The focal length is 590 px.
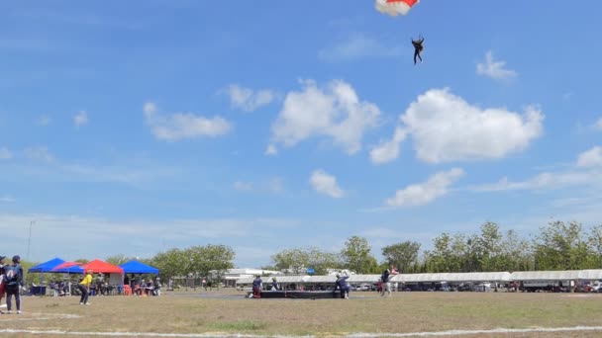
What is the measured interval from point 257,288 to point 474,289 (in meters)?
38.9

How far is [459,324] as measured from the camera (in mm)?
15070

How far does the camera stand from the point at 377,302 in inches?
1154

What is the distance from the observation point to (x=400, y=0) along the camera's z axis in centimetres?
1688

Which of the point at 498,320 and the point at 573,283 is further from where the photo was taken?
the point at 573,283

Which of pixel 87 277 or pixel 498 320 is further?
pixel 87 277

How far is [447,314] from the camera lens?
18.9 meters

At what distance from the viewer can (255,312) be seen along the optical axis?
814 inches

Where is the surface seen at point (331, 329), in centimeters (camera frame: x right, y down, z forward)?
(72, 381, 1391)

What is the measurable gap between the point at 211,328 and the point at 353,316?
5.62m

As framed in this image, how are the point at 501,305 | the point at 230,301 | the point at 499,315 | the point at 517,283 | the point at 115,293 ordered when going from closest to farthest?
the point at 499,315
the point at 501,305
the point at 230,301
the point at 115,293
the point at 517,283

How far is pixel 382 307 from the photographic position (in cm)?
2391

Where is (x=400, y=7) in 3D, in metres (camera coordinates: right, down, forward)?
(2.84, -4.63, 16.77)

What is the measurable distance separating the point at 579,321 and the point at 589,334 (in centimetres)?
367

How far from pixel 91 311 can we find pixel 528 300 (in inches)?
855

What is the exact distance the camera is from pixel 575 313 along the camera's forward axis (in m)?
19.2

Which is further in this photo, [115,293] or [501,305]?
[115,293]

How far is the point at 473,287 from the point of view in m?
70.8

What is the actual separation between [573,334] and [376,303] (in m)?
15.9

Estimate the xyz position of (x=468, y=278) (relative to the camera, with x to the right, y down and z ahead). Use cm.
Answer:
(2119, 1381, 7406)

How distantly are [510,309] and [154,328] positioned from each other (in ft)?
44.4

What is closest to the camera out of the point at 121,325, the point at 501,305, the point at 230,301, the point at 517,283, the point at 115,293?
the point at 121,325

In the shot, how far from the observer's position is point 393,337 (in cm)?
1202
